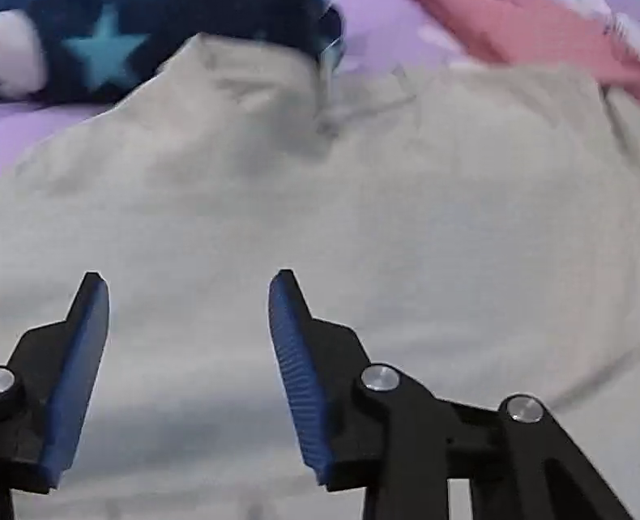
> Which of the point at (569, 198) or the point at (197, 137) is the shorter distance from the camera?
the point at (197, 137)
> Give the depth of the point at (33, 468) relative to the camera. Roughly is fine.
~0.06 m
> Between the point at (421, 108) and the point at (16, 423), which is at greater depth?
the point at (421, 108)
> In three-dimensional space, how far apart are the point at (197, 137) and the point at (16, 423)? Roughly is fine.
~0.19 m
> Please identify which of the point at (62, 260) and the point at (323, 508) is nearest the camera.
the point at (323, 508)
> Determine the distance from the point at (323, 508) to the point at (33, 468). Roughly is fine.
~0.12 m
